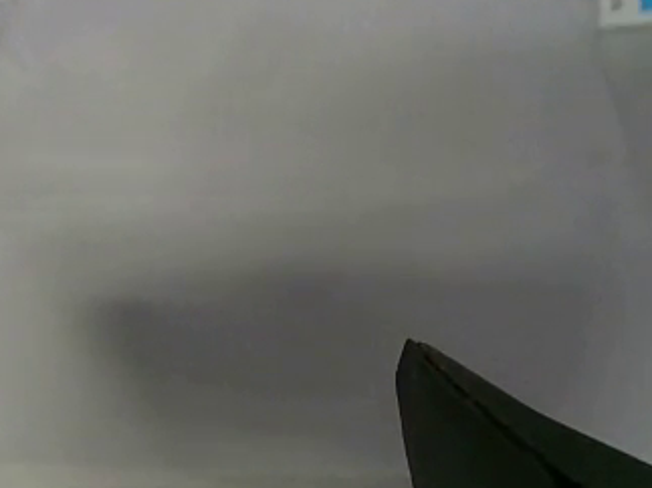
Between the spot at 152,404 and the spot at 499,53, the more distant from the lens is the spot at 152,404.
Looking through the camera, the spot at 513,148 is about 191 millimetres away.
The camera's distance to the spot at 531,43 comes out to 185 millimetres.
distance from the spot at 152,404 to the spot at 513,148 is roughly 117 millimetres
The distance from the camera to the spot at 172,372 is 214 millimetres.
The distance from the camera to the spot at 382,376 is 208 millimetres.
